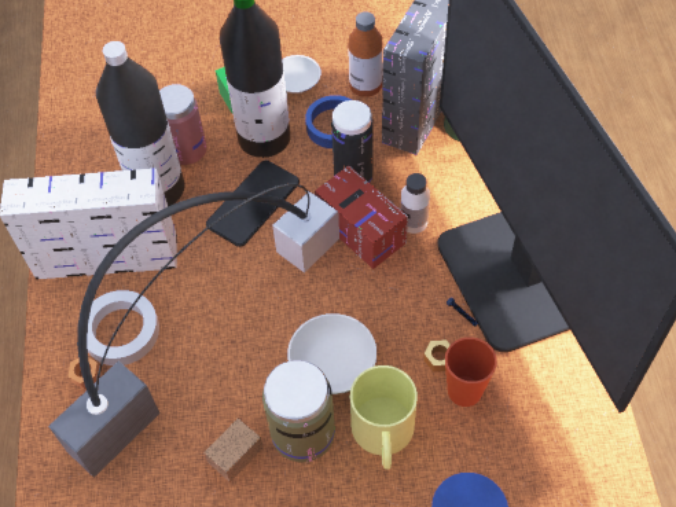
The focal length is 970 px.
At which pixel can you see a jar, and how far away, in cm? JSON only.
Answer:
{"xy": [353, 138], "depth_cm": 142.7}

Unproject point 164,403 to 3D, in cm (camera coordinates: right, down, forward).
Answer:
(-24.5, 21.1, 135.0)

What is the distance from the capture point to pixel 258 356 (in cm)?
138.5

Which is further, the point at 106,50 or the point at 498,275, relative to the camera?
the point at 498,275

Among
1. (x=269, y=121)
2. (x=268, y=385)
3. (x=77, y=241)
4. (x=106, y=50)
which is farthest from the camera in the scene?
(x=269, y=121)

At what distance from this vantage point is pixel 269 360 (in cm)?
138.1

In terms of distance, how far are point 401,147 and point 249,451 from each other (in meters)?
0.572

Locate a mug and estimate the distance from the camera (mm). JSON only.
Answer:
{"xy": [384, 406], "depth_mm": 1334}

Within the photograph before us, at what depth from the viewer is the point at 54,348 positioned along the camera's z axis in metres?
1.402

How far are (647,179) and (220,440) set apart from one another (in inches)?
62.95

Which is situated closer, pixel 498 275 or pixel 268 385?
pixel 268 385

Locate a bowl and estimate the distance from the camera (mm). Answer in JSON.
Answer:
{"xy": [334, 348], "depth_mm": 1384}

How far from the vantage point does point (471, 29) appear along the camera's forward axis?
4.195ft

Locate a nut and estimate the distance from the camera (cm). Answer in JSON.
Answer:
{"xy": [433, 349], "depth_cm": 136.9}

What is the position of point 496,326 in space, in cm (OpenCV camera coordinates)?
(22.7, 10.5, 138.9)

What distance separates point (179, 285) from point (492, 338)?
1.548 feet

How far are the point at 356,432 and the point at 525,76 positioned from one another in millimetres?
505

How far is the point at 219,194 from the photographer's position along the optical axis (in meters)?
1.269

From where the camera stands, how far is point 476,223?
4.876ft

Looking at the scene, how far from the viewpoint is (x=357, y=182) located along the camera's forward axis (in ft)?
4.777

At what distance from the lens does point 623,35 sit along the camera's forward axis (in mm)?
2761
